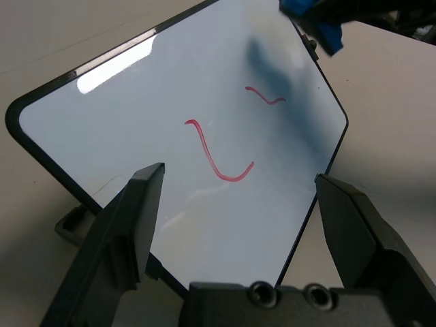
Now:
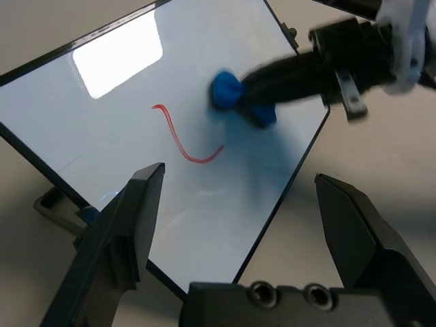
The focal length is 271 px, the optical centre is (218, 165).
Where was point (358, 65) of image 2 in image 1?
moved
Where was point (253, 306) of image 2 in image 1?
on the gripper
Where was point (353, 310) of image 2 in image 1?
on the gripper
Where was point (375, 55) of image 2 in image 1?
moved
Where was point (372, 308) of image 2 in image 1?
on the gripper
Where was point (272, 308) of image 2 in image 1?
on the gripper
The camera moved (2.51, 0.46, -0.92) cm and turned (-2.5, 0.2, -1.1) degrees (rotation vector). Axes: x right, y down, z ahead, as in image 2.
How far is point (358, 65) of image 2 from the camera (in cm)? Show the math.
Same point in image 1: it moved, so can't triangulate
Estimated depth ~ 21.2 cm
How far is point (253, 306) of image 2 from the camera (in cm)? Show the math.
Same point in image 1: it moves with the camera, so can't triangulate
Estimated depth ~ 5.6 cm
